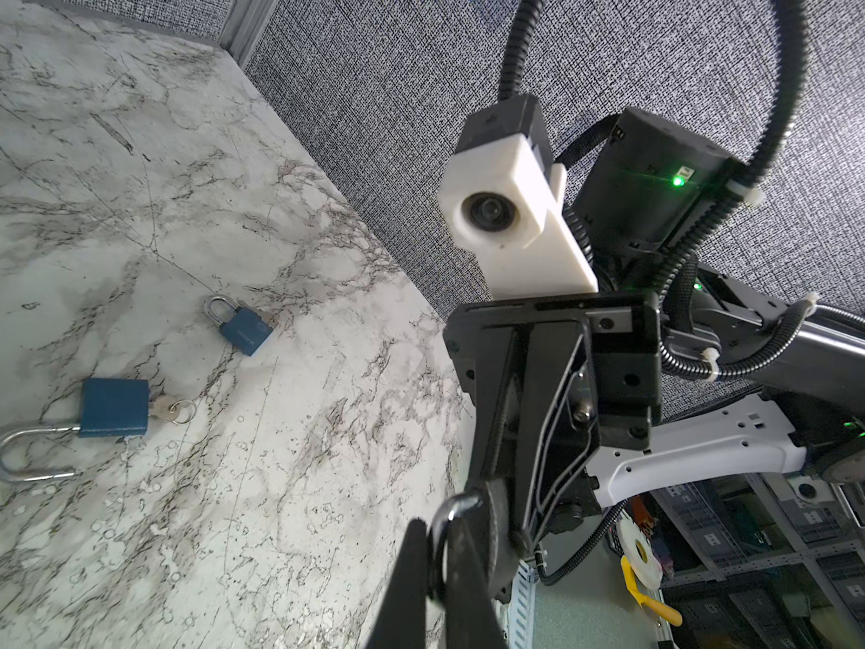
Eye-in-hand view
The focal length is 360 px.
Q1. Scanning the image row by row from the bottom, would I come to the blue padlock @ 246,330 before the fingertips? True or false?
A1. false

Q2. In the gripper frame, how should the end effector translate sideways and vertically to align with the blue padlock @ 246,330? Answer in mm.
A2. left 173 mm, then down 65 mm

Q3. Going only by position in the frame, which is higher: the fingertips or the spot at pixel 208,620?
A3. the fingertips

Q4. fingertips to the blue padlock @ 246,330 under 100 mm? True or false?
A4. false

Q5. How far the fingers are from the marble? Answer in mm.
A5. 416 mm

